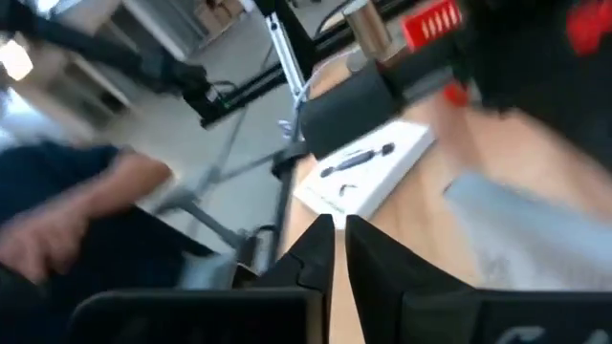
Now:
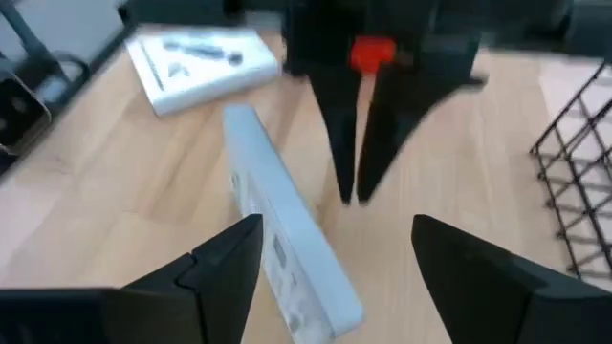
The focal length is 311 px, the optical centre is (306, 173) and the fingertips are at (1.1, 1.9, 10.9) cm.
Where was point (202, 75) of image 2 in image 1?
[368, 179]
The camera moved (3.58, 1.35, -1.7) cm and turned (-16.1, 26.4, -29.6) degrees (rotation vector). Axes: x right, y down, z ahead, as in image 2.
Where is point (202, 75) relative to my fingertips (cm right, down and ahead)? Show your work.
Same point in image 1: (368, 179)
Lens distortion: small
Without the rotation = (368, 179) rotated by (16.1, -26.4, 29.6) degrees = (239, 85)
Shift in x = 239 - 202 = 37 px
Pixels from centre = 239 - 306 = -67 px
Depth = (focal length * move right - pixels from centre * move ahead) / shift = (311 * 3.58 - (-67) * (-1.7)) / 37 = (1113.38 - 113.9) / 37 = 999.48 / 37 = 27.0 cm
Right of the camera ~ -9.1 cm
Down from the camera ~ -8.6 cm
Offset = (right, down, depth) - fingertips = (-9.1, -8.6, 27.0) - (1.1, 1.9, 10.9) = (-10.2, -10.5, 16.1) cm
Between the fingers? no
